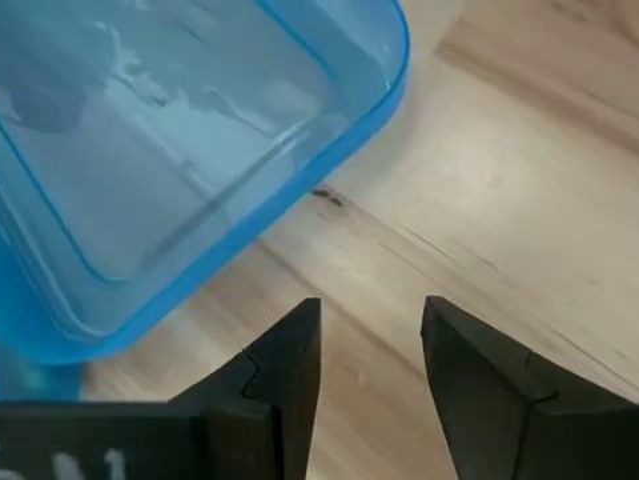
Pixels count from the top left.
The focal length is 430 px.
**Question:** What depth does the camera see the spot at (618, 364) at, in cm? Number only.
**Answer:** 10.3

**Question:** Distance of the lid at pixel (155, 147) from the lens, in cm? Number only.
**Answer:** 15.7

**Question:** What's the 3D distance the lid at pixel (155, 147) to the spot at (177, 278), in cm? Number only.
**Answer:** 5.1

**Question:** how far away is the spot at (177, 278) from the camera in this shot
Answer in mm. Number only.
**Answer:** 138

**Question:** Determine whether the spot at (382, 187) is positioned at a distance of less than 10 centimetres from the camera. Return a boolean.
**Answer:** False

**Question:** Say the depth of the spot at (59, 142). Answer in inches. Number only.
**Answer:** 6.7

